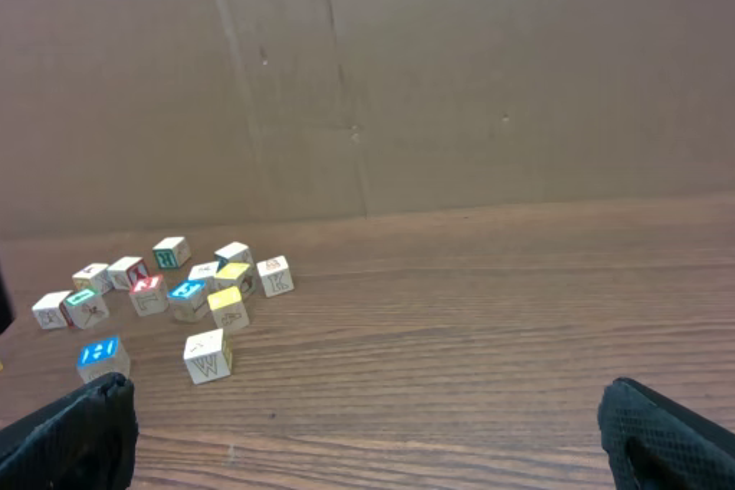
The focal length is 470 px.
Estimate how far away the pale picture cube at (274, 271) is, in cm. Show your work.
Physical size ≈ 3.7 cm
Endpoints: (270, 258), (280, 291)
Apparent size = √((280 − 270)² + (291 − 258)²) = 34 px
Depth = focal length × physical size ÷ apparent size = 470 × 3.7 ÷ 34 = 51.1 cm
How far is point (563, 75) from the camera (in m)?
0.537
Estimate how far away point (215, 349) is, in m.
0.381
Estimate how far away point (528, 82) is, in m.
0.547
